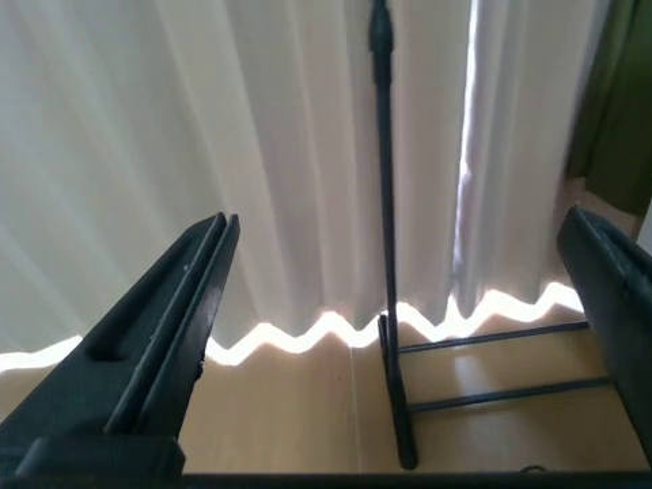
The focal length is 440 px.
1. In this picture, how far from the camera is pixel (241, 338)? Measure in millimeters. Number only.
1147
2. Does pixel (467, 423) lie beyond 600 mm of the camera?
yes
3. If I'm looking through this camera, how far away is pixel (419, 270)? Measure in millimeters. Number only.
1004
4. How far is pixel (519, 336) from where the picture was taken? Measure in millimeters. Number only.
1067
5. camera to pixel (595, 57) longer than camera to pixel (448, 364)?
no
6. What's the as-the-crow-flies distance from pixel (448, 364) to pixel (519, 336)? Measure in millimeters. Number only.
199
